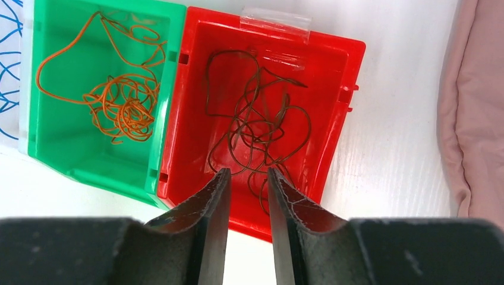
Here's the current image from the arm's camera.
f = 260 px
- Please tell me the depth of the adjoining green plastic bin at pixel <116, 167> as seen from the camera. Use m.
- roughly 0.267 m
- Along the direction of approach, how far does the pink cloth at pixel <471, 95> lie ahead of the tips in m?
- roughly 0.079 m
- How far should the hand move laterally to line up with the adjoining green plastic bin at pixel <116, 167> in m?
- left: 0.139 m
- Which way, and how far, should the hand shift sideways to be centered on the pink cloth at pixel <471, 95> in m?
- right: 0.181 m
